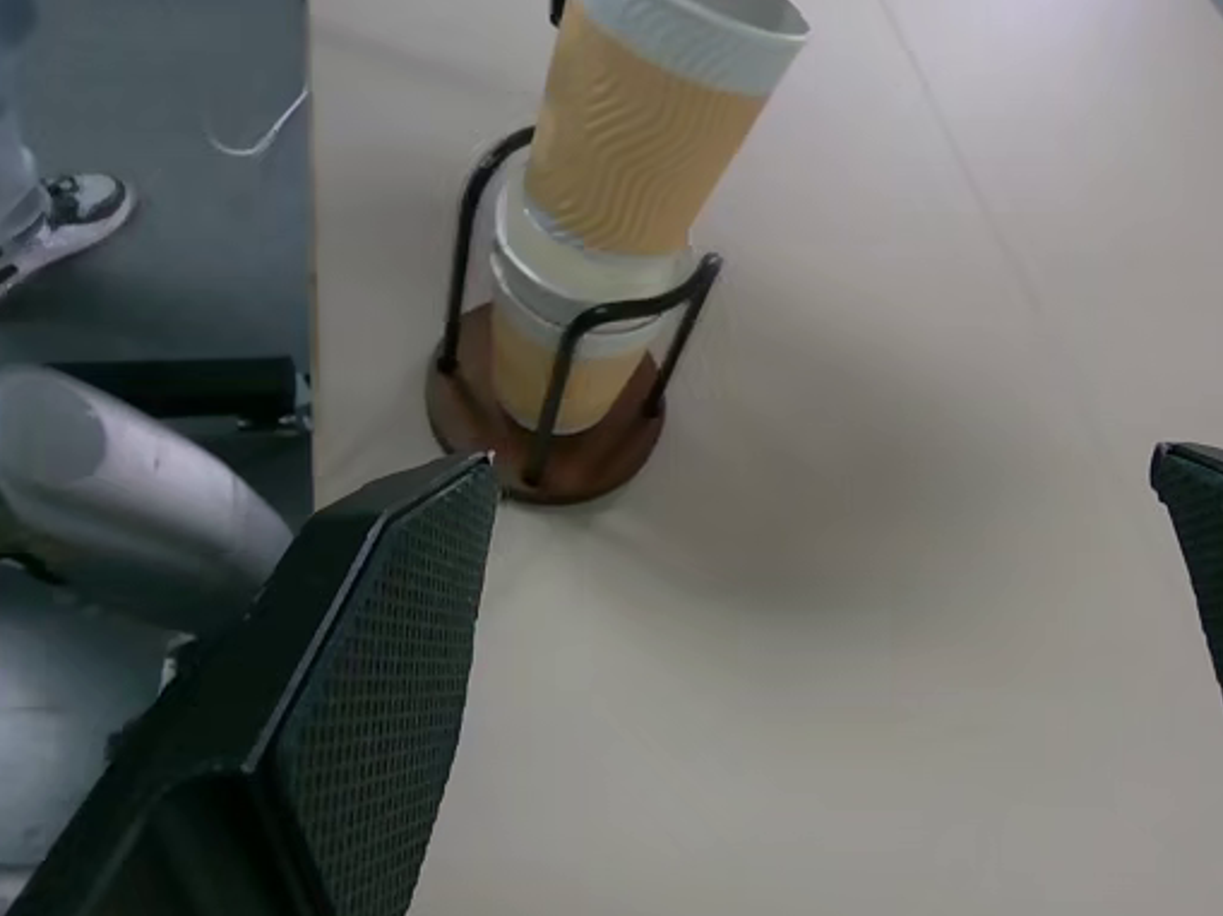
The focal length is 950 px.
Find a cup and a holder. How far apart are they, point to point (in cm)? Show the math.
Cup: at (671, 58), depth ≈ 25.3 cm
Holder: at (541, 467), depth ≈ 36.9 cm
Difference across the image ≈ 13.5 cm
Depth difference = 36.9 − 25.3 = 11.6 cm
Straight-line distance = √(difference across the image² + depth difference²) = √(13.5² + 11.6²) = 17.8 cm
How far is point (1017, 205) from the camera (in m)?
0.588
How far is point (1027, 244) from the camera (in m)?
0.571
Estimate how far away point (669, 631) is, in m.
0.369
